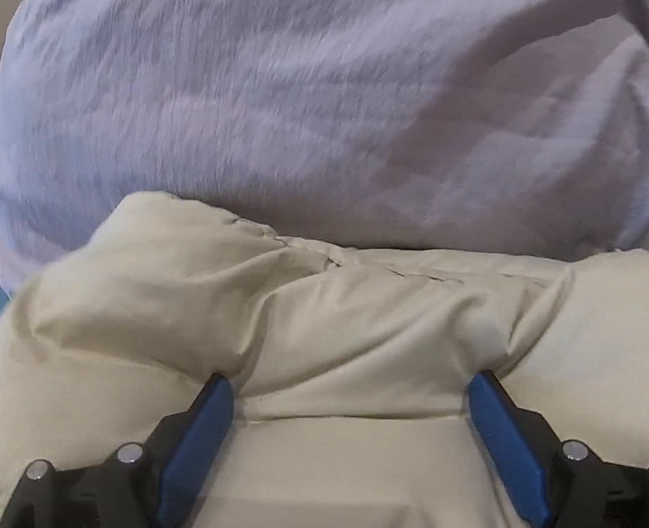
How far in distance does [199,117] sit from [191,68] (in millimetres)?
27

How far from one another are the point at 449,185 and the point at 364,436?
11.3 cm

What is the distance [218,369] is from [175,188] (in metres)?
0.103

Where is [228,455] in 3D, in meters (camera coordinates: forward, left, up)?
(0.093, 0.029, -0.056)

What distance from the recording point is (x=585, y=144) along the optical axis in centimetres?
14.3

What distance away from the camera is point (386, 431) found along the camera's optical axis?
0.101 meters

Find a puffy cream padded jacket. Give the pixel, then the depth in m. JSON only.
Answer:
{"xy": [353, 316], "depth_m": 0.109}

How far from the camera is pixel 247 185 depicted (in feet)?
0.532

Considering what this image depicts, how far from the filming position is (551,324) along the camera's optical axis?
103 millimetres

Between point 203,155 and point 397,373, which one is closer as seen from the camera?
point 397,373

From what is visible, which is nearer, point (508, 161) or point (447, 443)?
point (447, 443)

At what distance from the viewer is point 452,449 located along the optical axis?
0.305 ft

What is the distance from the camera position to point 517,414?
0.081m

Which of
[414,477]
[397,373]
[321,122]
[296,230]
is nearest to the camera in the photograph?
[414,477]

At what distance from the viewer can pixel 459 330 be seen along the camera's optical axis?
4.11 inches

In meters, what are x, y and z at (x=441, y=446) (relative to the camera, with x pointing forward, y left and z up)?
(0.094, -0.035, -0.054)

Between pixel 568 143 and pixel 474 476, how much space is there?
0.159 metres

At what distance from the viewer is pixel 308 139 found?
150 mm

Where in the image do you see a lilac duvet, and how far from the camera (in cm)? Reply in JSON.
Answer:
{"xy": [324, 81], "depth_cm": 14.1}
